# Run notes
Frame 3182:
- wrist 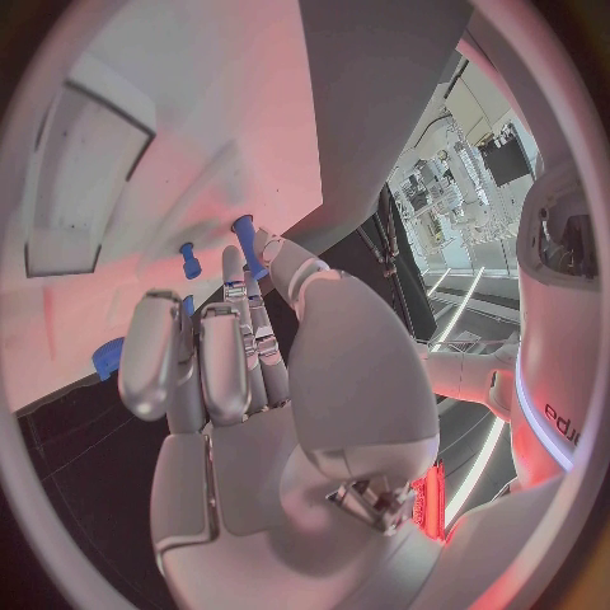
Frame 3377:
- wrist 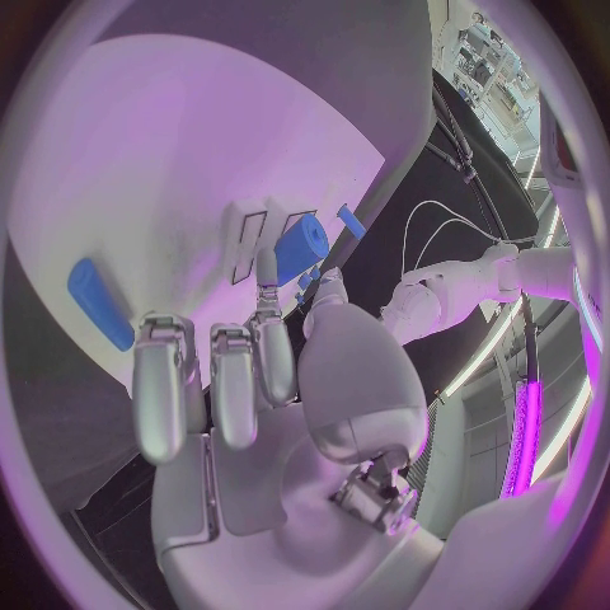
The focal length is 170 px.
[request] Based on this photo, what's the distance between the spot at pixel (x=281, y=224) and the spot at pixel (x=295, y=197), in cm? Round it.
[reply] Approximately 3 cm.
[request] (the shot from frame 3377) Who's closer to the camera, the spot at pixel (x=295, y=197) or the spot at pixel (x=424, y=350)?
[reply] The spot at pixel (x=295, y=197).
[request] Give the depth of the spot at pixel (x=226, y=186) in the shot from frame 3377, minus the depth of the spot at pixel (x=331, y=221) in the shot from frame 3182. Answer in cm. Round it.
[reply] -25 cm.
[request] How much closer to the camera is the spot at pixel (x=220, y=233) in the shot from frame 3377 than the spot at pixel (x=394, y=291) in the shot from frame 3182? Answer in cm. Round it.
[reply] 51 cm.
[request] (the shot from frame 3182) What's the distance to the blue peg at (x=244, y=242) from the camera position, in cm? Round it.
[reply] Approximately 13 cm.
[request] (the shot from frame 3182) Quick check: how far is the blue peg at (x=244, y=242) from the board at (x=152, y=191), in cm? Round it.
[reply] Approximately 8 cm.
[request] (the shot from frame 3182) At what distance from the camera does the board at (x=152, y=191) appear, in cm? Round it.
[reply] Approximately 6 cm.
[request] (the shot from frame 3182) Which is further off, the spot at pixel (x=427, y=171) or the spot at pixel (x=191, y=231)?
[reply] The spot at pixel (x=427, y=171).
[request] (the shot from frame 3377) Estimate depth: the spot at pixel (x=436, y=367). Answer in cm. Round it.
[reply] Approximately 89 cm.
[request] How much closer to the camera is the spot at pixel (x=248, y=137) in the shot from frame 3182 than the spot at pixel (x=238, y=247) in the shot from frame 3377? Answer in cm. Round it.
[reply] 3 cm.
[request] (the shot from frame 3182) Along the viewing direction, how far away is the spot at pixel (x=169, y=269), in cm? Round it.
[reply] Approximately 12 cm.
